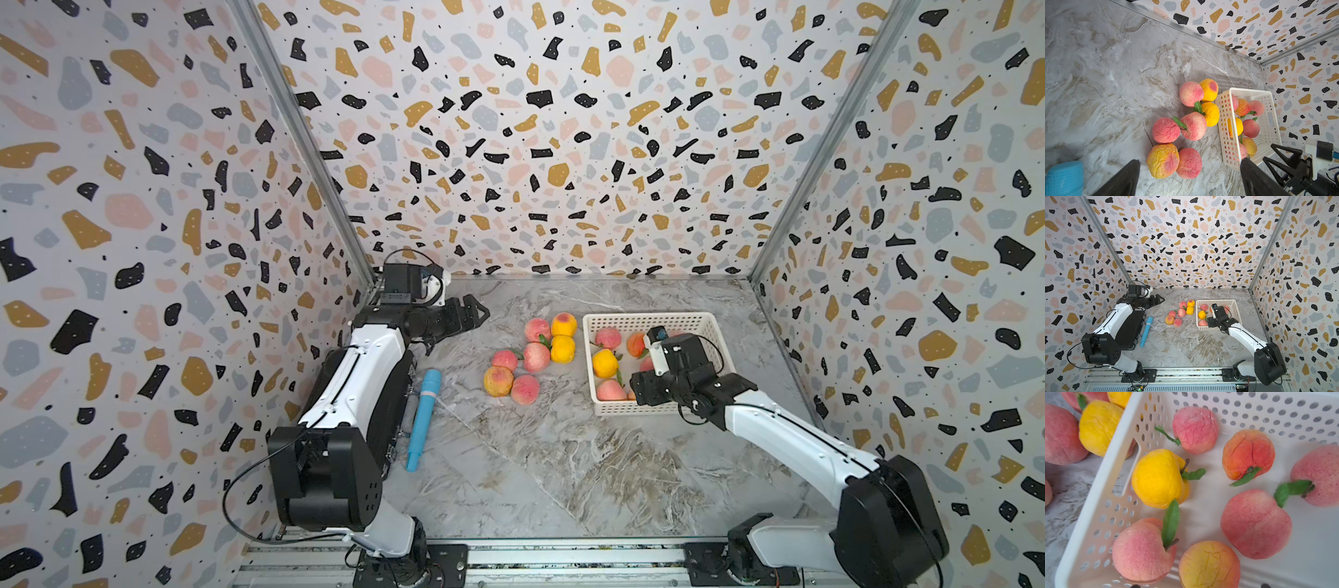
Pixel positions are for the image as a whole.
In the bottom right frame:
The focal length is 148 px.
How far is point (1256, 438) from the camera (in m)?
0.181
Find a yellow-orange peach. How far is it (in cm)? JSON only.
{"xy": [1209, 575], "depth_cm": 14.1}
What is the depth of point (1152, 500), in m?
0.168
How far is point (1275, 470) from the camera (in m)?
0.229
